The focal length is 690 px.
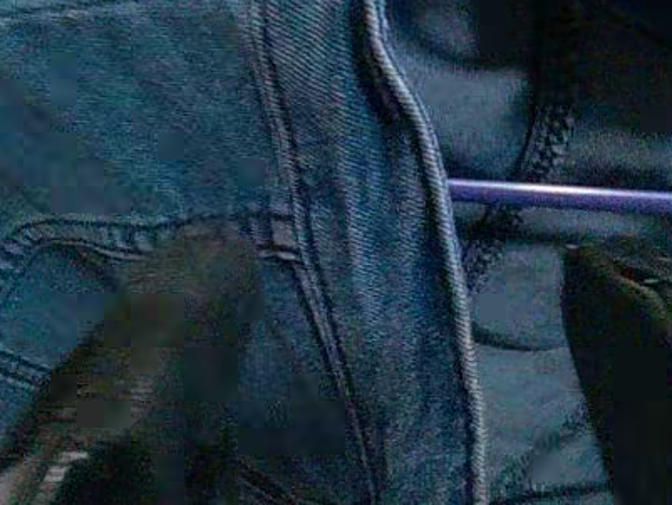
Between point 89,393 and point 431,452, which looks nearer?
point 89,393

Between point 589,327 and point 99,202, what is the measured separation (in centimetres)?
9.4

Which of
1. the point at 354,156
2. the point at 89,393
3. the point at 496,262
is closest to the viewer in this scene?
the point at 89,393

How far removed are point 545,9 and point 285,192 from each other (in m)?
0.064

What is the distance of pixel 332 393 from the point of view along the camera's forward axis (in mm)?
128

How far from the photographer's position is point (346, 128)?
10.1 centimetres

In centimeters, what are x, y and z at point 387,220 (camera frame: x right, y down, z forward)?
(0.8, -0.5, 10.8)

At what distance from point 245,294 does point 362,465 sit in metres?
0.048

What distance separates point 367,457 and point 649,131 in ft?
0.285

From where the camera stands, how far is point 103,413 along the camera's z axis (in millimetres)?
63

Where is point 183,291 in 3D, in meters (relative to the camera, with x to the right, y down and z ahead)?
(-0.019, 0.005, 0.084)

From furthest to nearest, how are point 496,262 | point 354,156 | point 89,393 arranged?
point 496,262
point 354,156
point 89,393

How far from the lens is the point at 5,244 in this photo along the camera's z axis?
0.515 feet

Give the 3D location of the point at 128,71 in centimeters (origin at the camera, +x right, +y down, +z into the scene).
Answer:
(-3.6, -3.1, 11.5)

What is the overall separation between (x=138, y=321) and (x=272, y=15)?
49 millimetres

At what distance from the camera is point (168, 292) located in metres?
0.083

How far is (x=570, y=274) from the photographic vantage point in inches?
4.29

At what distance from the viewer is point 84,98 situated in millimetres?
122

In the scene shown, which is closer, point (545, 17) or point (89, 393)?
point (89, 393)

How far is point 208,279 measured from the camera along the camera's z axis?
0.296ft

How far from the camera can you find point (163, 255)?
0.097 meters

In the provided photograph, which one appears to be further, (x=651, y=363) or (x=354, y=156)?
(x=354, y=156)

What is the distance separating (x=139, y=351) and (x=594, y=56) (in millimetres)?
106
